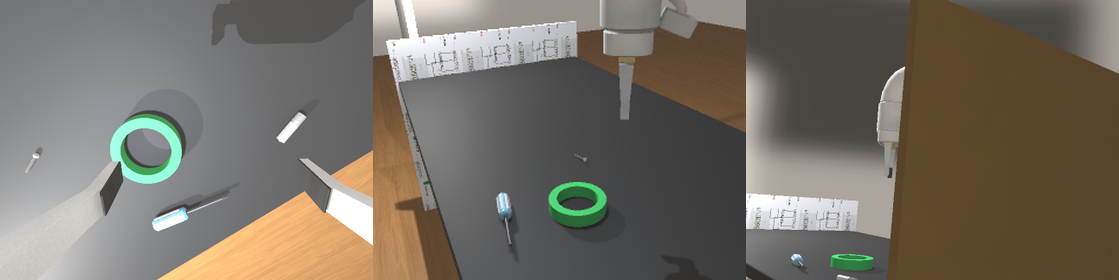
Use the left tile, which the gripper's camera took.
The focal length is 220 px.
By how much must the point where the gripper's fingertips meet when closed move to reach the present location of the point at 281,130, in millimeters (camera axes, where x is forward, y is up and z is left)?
(240, 30, -137)

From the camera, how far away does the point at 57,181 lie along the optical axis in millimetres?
373

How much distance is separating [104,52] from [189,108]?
140 millimetres

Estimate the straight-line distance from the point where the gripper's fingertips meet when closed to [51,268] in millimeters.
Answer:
489

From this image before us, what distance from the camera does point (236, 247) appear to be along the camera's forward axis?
1225 millimetres

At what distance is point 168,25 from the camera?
0.973ft

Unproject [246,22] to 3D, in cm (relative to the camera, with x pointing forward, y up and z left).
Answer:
(29.7, 15.6, -7.9)

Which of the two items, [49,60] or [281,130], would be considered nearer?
[49,60]

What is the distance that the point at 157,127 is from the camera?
1.050 ft

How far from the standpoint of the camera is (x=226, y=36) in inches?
11.92

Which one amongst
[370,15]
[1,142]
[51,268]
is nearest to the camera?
[370,15]

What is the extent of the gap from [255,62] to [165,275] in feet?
4.380

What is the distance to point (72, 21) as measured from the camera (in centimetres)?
29.3

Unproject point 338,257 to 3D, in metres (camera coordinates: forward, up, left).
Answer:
(1.265, -0.659, -0.856)

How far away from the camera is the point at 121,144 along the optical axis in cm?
32.8

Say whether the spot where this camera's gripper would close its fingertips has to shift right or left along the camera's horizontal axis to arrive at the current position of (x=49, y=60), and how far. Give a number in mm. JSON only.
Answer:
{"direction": "left", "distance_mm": 200}

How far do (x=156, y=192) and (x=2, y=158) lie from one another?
252 millimetres

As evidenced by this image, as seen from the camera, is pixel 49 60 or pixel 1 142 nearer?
pixel 49 60

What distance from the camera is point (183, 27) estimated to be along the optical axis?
0.298 m

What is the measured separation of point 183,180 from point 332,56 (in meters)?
0.286

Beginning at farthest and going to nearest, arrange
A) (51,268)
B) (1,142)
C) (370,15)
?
1. (51,268)
2. (1,142)
3. (370,15)

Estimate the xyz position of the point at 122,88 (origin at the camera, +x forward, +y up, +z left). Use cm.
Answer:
(32.4, 7.4, 9.3)

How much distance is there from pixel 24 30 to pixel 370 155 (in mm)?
1332

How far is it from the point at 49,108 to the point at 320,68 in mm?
397

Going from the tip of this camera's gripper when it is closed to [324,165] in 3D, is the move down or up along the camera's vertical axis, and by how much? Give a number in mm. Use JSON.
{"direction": "down", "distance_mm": 28}

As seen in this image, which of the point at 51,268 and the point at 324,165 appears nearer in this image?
the point at 324,165

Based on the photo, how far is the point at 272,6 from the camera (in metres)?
0.291
